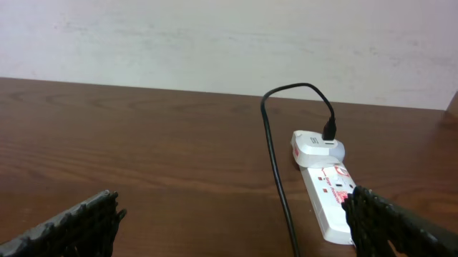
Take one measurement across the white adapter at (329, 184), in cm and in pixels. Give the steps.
Physical size ≈ 6.1 cm
Endpoints: (308, 193), (350, 177)
Size in the image = √((350 − 308)² + (193 − 177)²) = 45 px
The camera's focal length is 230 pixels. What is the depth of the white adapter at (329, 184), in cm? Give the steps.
Distance = focal length × physical size ÷ size in the image = 230 × 6.1 ÷ 45 = 31.2 cm
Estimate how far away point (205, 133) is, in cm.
43.9
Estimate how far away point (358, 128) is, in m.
0.482
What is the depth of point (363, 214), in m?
0.081
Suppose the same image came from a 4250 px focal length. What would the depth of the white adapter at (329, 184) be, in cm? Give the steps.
Distance = focal length × physical size ÷ size in the image = 4250 × 6.1 ÷ 45 = 576.1 cm
